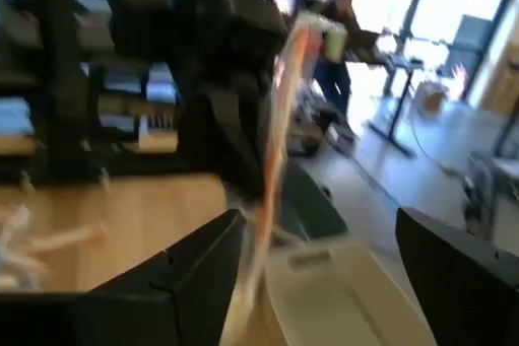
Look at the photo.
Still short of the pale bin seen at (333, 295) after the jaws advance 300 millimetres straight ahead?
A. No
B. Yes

A. No

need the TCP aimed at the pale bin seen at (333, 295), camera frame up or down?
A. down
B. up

A. down

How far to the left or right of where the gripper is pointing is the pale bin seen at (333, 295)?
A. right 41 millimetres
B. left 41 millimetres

A. right 41 millimetres

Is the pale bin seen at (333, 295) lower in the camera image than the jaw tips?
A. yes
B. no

A. yes

